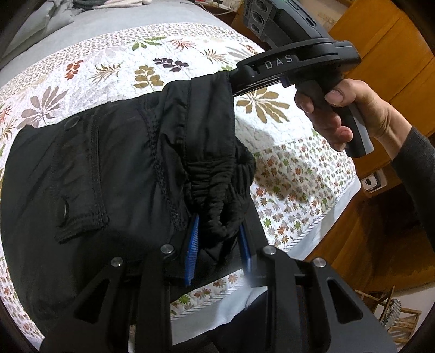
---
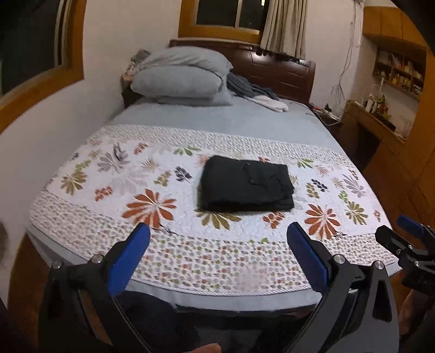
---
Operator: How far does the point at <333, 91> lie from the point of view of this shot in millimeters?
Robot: It's about 1707mm away.
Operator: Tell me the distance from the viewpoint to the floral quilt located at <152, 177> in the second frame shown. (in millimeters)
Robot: Around 612mm.
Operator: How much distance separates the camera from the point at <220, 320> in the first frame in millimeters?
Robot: About 168mm.
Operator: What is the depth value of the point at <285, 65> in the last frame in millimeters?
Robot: The camera is 1547mm from the point at <285, 65> in the last frame.
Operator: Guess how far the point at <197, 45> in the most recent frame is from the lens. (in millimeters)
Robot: 1514mm, roughly.
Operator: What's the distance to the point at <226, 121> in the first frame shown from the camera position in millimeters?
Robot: The point at <226, 121> in the first frame shown sits about 129mm away.
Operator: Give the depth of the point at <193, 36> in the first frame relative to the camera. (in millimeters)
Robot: Approximately 396mm.
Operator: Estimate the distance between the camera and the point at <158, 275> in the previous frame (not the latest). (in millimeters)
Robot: It's roughly 61mm from the lens.
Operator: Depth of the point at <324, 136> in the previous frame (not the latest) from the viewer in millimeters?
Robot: Roughly 159mm from the viewpoint.
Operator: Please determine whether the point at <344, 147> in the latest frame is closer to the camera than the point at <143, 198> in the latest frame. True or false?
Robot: false
